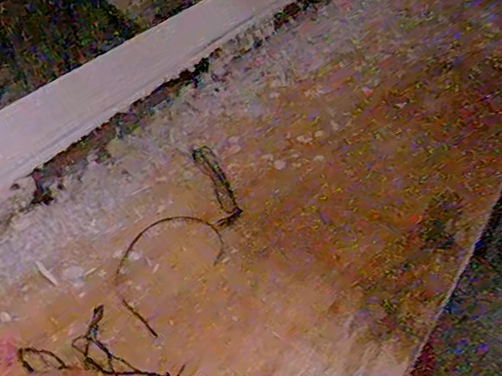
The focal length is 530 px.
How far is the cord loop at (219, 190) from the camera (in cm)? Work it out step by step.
Opposite edges: (201, 146), (231, 224)
Actual size ≈ 10.8 cm
Size in pixels = √((231 - 201)² + (224 - 146)²) = 84 px
Depth = focal length · actual size / size in pixels = 530 · 10.8 / 84 = 68.1 cm
